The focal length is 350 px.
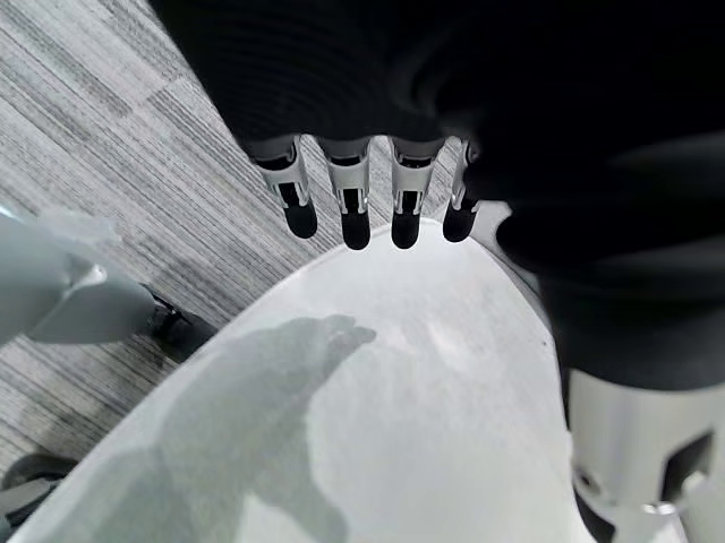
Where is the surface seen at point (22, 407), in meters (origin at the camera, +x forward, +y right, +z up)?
(0.514, -0.508, -0.169)

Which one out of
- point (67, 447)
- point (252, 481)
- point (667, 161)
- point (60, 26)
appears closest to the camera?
point (667, 161)

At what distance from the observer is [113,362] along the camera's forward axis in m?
0.561

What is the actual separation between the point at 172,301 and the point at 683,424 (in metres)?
0.682

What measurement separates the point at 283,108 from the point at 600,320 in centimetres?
7.1

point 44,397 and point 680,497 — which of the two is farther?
point 44,397

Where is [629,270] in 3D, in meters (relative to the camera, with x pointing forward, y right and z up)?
(0.052, 0.038, 0.003)

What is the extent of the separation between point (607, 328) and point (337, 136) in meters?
0.065

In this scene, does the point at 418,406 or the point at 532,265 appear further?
the point at 418,406

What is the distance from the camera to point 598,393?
0.069m

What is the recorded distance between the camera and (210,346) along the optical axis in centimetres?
23.2

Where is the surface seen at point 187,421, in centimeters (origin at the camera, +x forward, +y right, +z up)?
(20.9, -10.7, -7.6)

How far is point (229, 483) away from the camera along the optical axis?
0.207 meters

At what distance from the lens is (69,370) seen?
0.541 metres

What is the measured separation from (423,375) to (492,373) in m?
0.066

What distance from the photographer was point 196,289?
0.633 m

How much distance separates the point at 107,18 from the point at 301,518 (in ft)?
3.094

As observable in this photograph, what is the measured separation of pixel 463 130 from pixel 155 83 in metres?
0.849

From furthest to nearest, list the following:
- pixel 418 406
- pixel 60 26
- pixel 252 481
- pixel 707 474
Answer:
pixel 60 26, pixel 418 406, pixel 252 481, pixel 707 474

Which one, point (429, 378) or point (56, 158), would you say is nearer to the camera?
point (429, 378)

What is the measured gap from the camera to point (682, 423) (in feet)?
0.209

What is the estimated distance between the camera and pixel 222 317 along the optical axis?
0.638 m

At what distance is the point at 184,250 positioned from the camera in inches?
25.20
